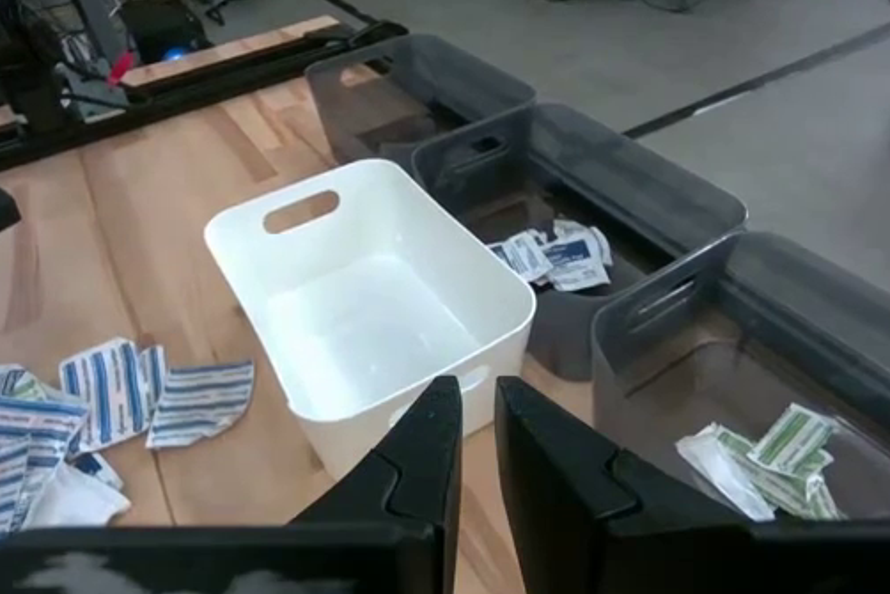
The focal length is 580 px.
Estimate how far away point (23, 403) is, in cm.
36.7
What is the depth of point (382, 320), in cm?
40.9
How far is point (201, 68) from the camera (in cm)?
73.7
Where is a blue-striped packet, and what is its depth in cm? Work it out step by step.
Position in the image: (208, 392)
Opposite edges: (156, 409), (248, 400)
Span in the image = sqrt((248 - 156)**2 + (409 - 400)**2) = 92 px
Actual span ~ 5.8 cm
Depth = focal length * actual span / span in the image = 580 * 5.8 / 92 = 36.6 cm
